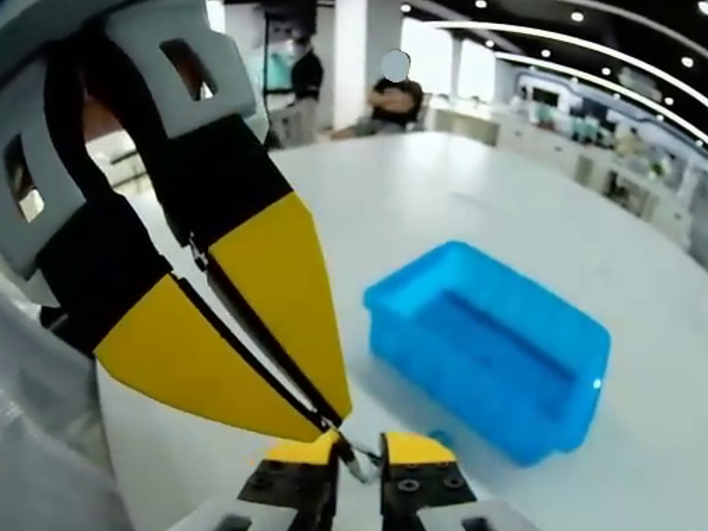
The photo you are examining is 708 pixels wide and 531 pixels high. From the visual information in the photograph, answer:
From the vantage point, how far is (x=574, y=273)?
0.33 meters

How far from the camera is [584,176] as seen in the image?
6.546 feet

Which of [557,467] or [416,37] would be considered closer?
[557,467]

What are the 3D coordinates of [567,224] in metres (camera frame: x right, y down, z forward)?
(0.407, -0.086, 0.458)

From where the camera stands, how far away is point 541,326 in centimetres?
21.4

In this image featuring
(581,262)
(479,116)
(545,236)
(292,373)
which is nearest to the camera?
(292,373)

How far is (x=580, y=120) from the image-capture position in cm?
306.5

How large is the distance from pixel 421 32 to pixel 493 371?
484.9cm

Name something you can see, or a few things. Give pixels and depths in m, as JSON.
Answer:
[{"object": "container", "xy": [488, 350], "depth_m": 0.223}]

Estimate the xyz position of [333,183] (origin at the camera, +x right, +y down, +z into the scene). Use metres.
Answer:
(-0.038, -0.148, 0.524)

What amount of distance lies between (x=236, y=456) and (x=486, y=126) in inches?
128.89

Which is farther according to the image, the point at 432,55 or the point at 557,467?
the point at 432,55

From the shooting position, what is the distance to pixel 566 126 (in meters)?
3.25

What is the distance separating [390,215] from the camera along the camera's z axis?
0.42m

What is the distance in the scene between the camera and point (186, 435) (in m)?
0.15

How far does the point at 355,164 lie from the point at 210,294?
46.5cm

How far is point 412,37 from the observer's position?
3338mm

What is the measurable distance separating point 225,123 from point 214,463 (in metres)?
0.19
